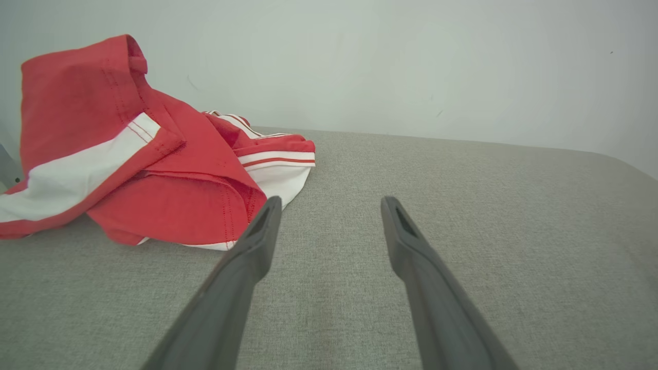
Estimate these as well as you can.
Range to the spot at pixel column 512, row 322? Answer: 0.188 m.
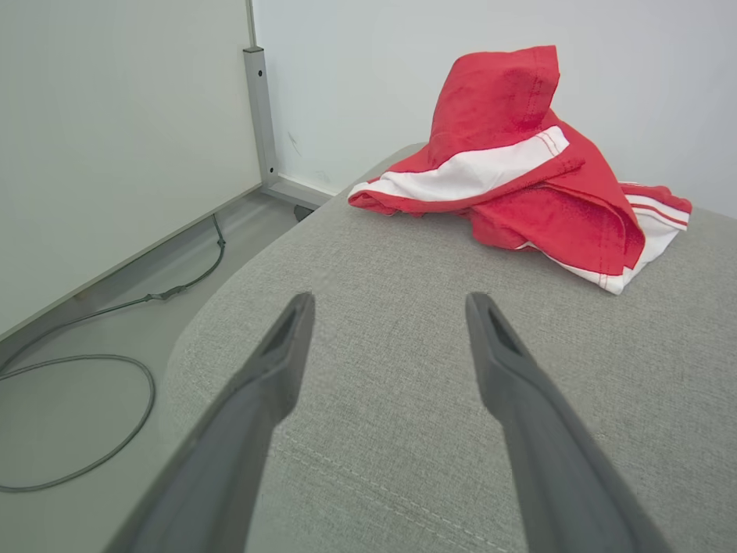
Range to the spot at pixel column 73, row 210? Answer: 0.580 m.
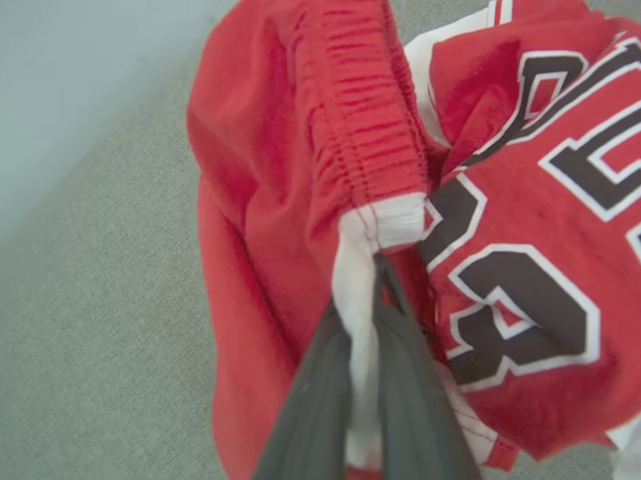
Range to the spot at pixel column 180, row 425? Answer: 0.194 m.
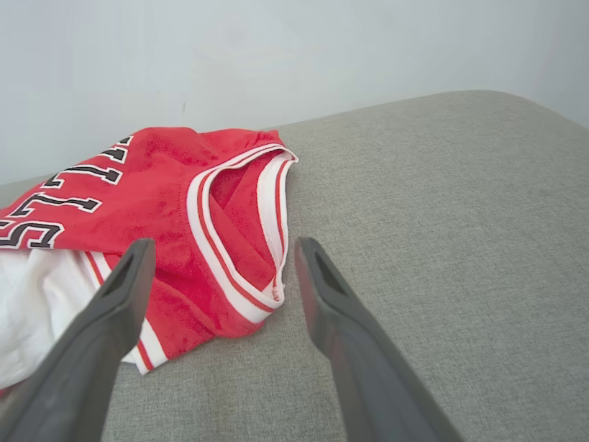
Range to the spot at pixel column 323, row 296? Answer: 0.087 m.
